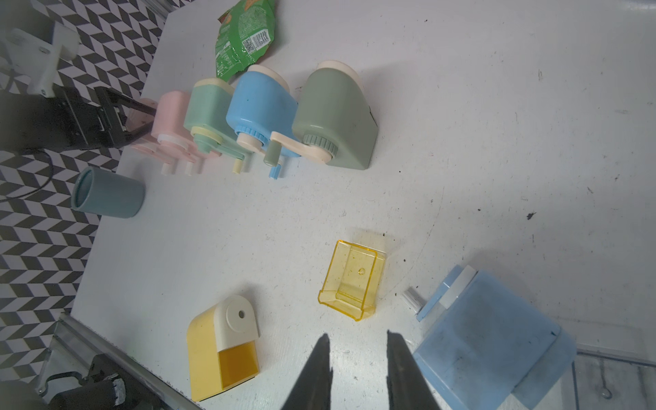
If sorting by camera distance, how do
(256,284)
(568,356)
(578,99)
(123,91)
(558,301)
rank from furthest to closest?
(123,91)
(256,284)
(578,99)
(558,301)
(568,356)

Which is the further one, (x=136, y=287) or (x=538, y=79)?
(x=136, y=287)

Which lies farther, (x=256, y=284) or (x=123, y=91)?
(x=123, y=91)

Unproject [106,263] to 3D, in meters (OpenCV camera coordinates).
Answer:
(-0.444, 0.093, 0.438)

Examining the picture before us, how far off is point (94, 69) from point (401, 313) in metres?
0.802

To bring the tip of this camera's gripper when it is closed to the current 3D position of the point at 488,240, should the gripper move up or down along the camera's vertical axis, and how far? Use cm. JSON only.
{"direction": "up", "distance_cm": 2.8}

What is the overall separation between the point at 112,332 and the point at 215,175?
0.298m

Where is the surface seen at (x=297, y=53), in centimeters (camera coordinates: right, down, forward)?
(-6.2, -21.9, 34.1)

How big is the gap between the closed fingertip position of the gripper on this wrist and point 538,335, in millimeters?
117

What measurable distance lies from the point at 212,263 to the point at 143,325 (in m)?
0.157

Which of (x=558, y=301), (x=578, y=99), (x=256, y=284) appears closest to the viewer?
(x=558, y=301)

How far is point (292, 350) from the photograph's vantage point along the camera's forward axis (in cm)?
24.1

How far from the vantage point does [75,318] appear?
17.23 inches

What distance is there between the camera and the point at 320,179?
0.272m

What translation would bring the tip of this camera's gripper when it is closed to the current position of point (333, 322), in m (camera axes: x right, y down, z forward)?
(-0.010, 0.053, 0.135)

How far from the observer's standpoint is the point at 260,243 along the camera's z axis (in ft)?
0.945

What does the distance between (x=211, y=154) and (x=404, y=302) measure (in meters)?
0.341

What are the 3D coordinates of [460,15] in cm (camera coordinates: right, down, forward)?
(13.2, -20.0, 25.1)

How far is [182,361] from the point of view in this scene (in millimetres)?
299

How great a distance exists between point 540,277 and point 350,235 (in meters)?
0.158

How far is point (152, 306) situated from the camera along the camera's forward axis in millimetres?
348

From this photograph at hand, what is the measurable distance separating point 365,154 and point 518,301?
170mm

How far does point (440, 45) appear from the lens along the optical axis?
0.251 meters

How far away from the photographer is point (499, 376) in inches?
5.23

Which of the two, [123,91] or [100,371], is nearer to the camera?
[100,371]

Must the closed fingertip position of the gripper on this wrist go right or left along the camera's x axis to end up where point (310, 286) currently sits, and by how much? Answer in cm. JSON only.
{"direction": "left", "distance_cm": 3.5}

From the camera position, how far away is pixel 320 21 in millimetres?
336
